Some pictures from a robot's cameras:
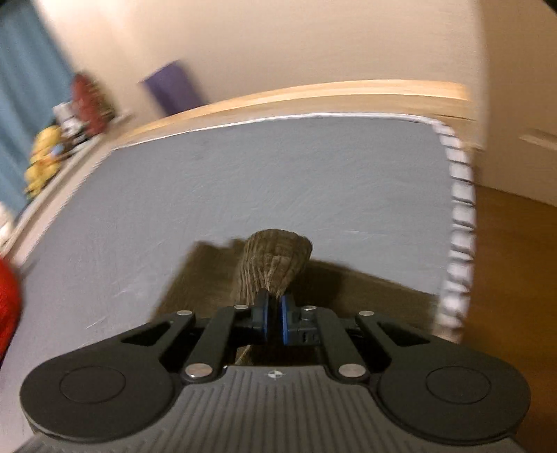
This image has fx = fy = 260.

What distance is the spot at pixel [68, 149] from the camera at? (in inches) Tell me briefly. Approximately 41.9 inches.
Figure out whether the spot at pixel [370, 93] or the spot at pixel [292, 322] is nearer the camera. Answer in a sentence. That would be the spot at pixel [292, 322].
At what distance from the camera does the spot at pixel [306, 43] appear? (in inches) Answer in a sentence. The camera is 27.6 inches from the spot at pixel [306, 43].
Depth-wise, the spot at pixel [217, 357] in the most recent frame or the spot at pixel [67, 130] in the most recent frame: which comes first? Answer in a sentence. The nearer one is the spot at pixel [217, 357] in the most recent frame.
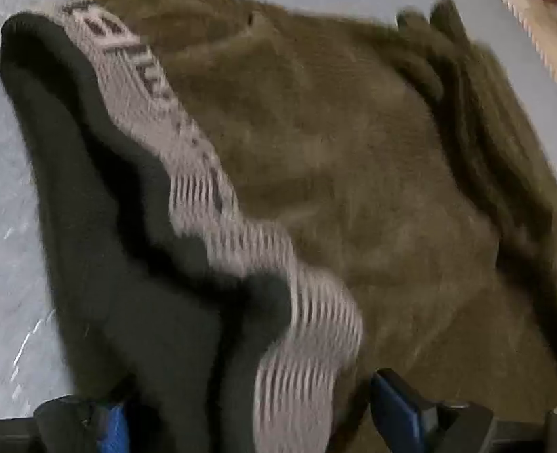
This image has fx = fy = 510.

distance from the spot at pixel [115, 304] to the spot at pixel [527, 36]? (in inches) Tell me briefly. ~57.7 inches
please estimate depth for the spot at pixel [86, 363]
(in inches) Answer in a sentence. The camera is 5.9 inches from the spot at pixel [86, 363].
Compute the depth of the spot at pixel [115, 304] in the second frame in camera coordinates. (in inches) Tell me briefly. Looks like 5.5 inches.
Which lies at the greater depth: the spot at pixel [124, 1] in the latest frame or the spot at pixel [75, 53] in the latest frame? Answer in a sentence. The spot at pixel [124, 1] in the latest frame is the more distant one.
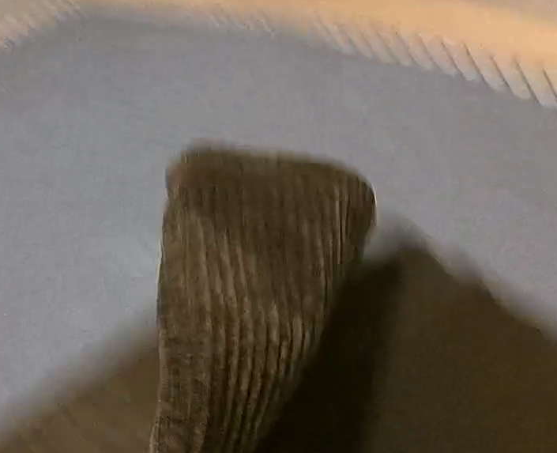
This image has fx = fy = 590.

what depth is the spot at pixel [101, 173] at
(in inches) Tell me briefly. About 23.6 inches.
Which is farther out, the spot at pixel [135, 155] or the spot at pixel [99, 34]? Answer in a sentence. I think the spot at pixel [99, 34].
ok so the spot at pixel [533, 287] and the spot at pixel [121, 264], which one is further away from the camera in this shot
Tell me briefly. The spot at pixel [121, 264], by depth.
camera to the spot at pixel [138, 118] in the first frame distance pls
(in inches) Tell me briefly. 48.0 inches from the camera.
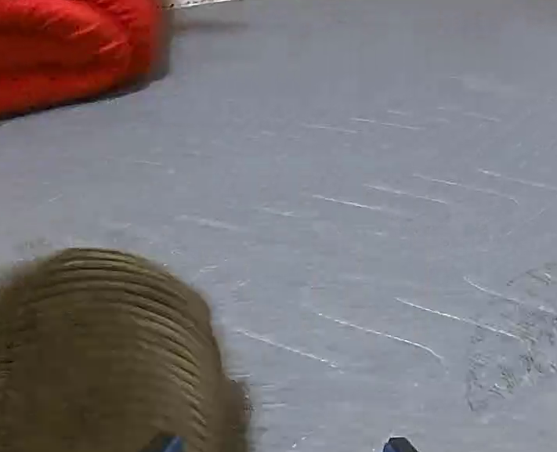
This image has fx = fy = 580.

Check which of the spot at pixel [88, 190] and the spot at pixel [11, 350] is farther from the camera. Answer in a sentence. The spot at pixel [88, 190] is more distant.
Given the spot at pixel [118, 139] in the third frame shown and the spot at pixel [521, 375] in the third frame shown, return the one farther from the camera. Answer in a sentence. I'd go with the spot at pixel [118, 139] in the third frame shown.
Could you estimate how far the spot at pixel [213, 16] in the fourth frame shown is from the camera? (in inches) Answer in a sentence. I'd say 44.8 inches.
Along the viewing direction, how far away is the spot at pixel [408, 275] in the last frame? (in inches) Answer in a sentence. It's roughly 15.2 inches from the lens.
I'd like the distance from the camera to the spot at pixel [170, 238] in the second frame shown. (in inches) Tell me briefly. Roughly 5.5 inches.
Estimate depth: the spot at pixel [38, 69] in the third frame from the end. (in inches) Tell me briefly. 6.8 inches from the camera.
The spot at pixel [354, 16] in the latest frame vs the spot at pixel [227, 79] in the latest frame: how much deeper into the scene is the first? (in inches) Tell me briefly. Close to 9.0 inches.
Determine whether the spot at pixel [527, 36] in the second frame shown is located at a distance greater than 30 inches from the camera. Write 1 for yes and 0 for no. 1
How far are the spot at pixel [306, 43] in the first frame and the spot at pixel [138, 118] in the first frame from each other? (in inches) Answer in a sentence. The distance is about 40.2 inches.
